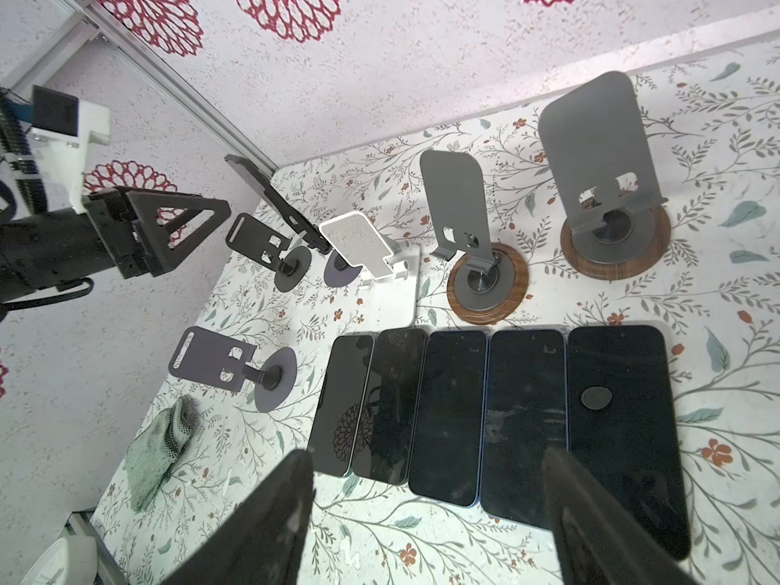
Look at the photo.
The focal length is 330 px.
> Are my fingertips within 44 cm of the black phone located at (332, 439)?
Yes.
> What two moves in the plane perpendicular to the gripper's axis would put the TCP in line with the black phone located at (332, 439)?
Left: 10.7 cm, down: 23.2 cm.
